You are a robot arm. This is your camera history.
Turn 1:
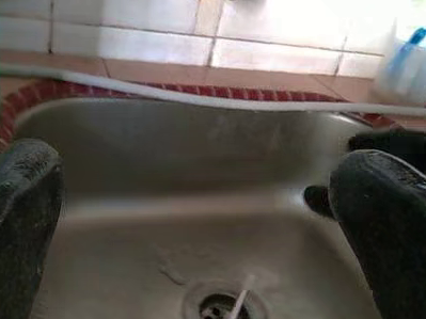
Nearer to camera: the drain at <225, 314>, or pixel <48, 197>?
pixel <48, 197>
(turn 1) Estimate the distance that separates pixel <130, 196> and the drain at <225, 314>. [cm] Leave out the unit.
16
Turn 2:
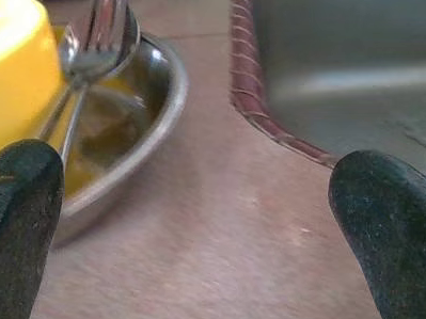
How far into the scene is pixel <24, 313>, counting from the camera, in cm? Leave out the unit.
8
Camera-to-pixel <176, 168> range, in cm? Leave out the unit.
17
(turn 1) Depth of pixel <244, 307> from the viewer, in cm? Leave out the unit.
44
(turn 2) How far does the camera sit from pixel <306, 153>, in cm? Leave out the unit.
17
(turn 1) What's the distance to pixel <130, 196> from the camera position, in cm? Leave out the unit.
47
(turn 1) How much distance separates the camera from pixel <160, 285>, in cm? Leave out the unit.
43
